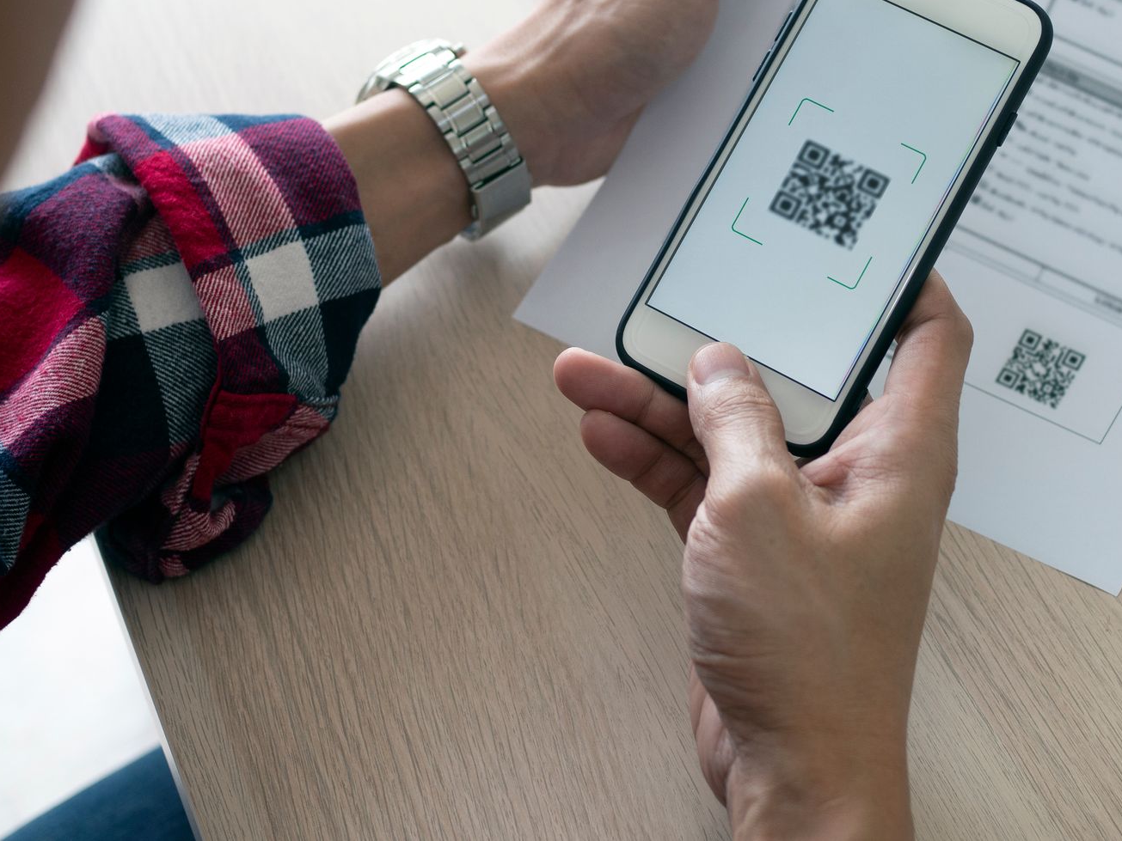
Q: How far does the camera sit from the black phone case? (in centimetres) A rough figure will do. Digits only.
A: 35
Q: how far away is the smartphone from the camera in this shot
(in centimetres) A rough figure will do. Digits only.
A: 36
